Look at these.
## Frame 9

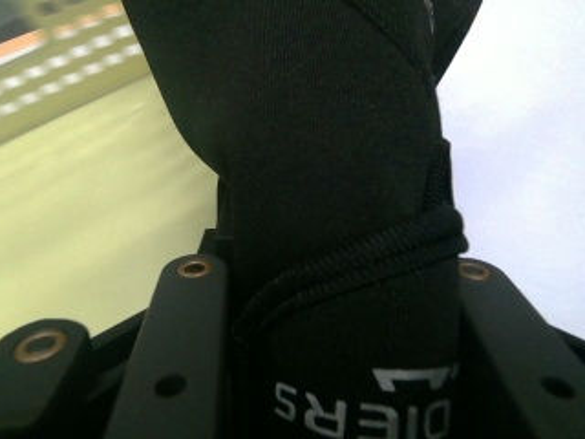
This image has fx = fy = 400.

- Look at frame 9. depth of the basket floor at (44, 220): 237 mm
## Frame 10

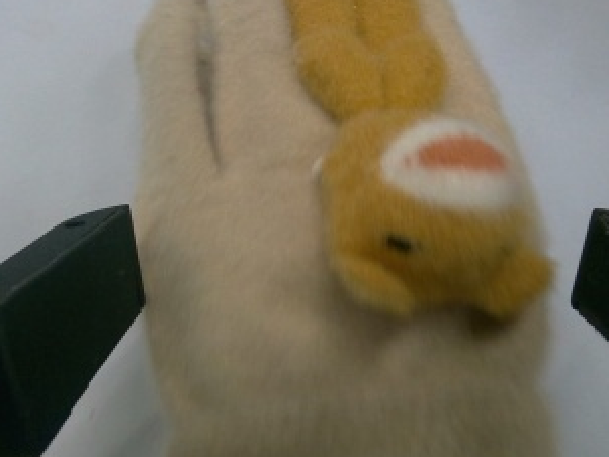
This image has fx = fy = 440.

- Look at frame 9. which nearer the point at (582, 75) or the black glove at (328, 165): the black glove at (328, 165)
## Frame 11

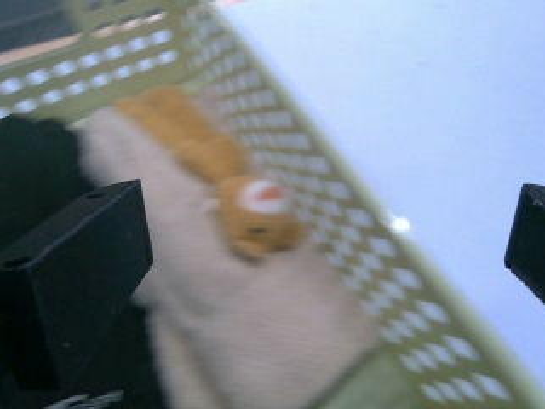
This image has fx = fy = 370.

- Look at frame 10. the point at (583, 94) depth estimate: 152 mm
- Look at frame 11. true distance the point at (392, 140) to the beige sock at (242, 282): 149 mm
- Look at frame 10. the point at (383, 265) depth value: 90 mm
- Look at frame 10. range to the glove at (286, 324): 84 mm
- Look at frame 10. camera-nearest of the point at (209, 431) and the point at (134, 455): the point at (209, 431)
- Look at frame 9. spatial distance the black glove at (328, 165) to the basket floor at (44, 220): 232 mm
